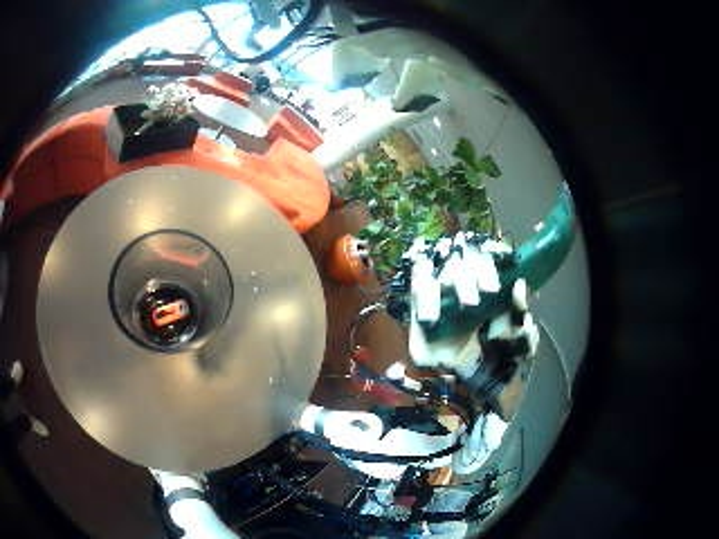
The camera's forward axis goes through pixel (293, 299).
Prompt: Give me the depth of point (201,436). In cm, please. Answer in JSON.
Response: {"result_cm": 28.4}

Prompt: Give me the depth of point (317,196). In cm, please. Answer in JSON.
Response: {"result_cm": 178.5}

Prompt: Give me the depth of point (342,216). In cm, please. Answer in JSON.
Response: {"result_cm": 319.6}

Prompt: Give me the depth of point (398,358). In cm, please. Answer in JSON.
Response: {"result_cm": 370.3}

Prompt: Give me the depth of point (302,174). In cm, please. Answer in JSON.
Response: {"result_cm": 170.8}

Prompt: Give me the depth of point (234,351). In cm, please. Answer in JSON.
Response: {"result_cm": 40.5}

